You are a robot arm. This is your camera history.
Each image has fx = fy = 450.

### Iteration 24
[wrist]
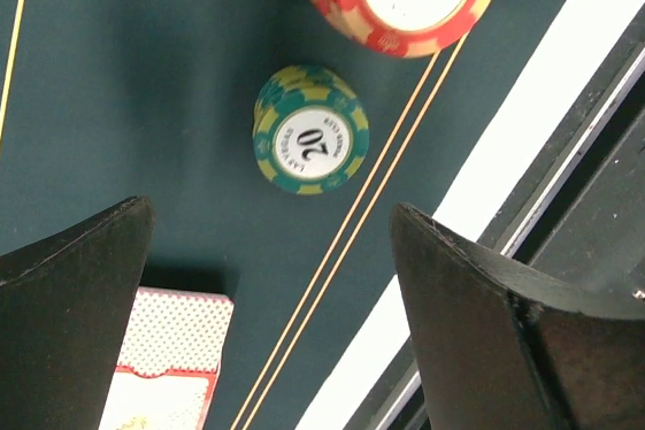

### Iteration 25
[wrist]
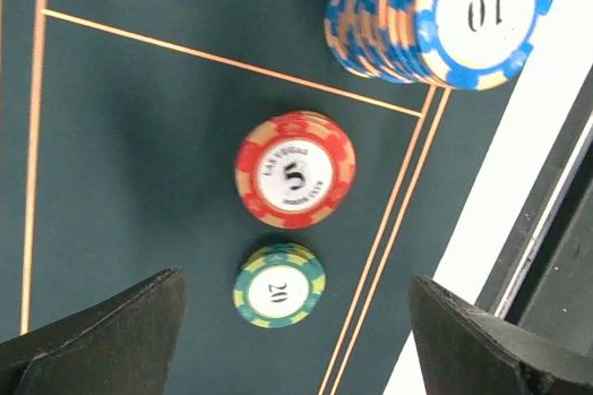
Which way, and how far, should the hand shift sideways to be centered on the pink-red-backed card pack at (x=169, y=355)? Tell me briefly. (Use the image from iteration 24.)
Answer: Roughly 4.9 centimetres left.
